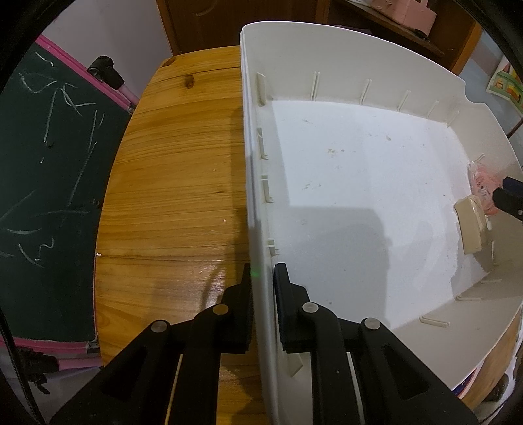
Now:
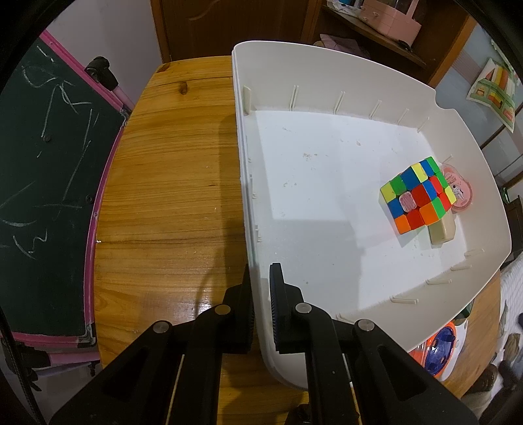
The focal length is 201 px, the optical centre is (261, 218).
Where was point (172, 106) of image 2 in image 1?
[175, 101]
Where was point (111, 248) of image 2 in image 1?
[111, 264]
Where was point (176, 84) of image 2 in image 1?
[180, 78]
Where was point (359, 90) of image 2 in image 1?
[384, 79]
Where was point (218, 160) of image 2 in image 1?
[226, 162]
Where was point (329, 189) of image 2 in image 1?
[357, 195]
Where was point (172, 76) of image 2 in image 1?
[176, 70]
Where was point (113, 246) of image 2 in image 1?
[113, 262]
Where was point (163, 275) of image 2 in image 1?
[166, 296]
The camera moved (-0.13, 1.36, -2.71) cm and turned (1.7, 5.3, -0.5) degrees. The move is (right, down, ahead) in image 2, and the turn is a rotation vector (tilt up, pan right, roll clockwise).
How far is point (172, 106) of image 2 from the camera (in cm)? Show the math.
In image 1: (175, 101)
Lens distortion: too large to triangulate
Estimated depth ≈ 20.8 cm
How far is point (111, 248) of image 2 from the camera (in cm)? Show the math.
In image 1: (111, 264)
Lens distortion: too large to triangulate
Estimated depth ≈ 14.7 cm
